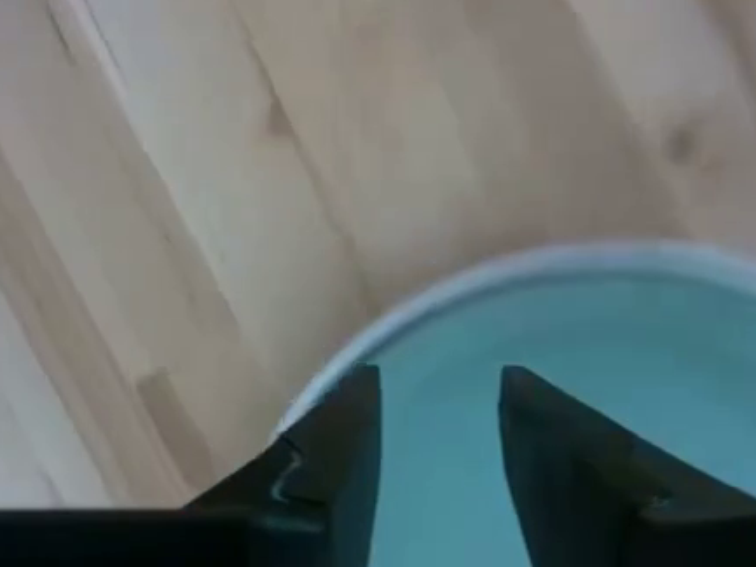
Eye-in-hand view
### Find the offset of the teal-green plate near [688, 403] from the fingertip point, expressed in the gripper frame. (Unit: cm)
6.9cm to the right; 2.9cm down; 4.2cm forward

